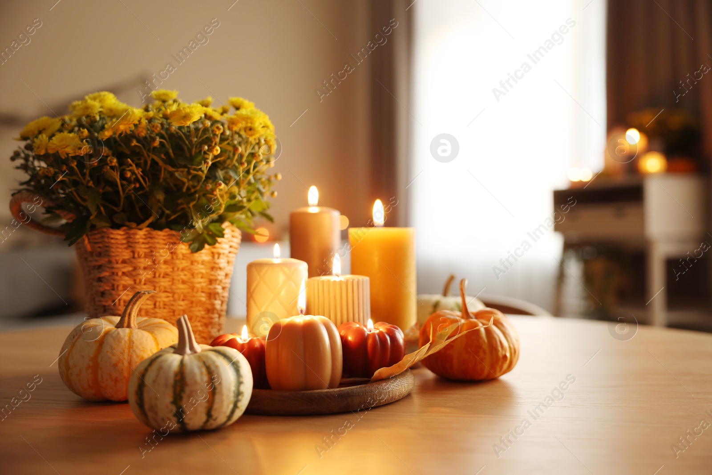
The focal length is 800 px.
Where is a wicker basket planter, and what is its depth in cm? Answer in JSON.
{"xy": [155, 272], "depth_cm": 79.7}
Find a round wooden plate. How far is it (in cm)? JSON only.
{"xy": [329, 398], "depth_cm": 65.1}
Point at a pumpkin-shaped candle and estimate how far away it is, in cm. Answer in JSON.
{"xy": [303, 352], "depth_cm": 65.8}
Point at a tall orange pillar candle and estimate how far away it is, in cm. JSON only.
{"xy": [387, 268], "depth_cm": 83.1}
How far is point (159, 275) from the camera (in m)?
0.798
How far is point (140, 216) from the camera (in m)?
0.790
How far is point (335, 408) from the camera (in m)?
0.652
